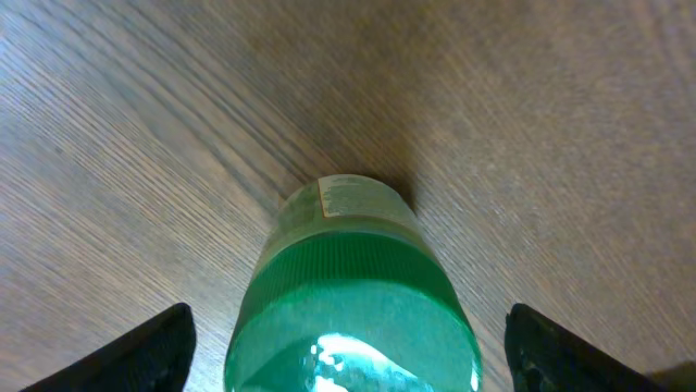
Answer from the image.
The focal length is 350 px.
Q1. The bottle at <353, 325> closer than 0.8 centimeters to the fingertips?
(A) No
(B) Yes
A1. (A) No

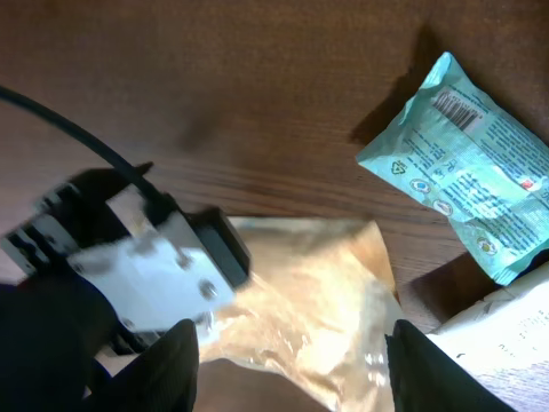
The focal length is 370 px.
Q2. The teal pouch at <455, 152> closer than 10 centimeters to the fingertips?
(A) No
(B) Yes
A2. (A) No

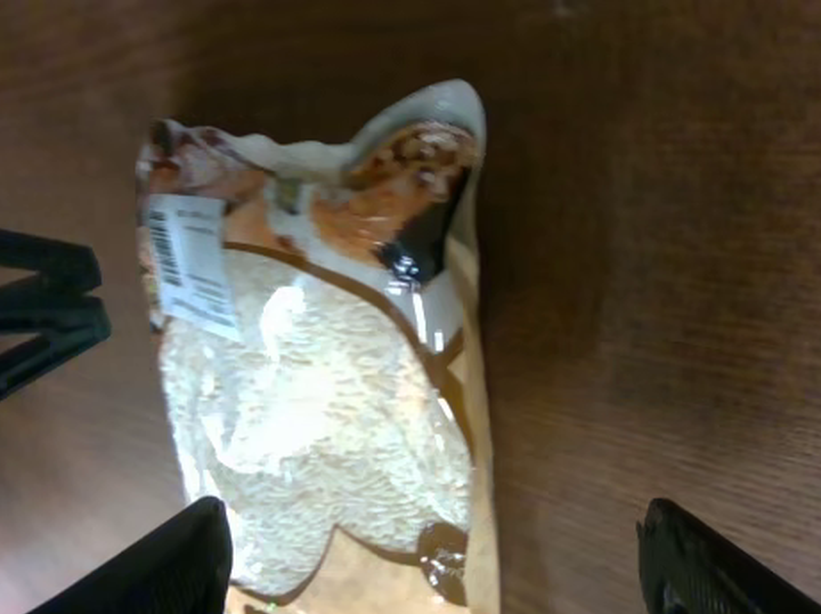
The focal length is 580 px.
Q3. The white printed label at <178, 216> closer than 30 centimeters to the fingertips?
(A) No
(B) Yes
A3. (B) Yes

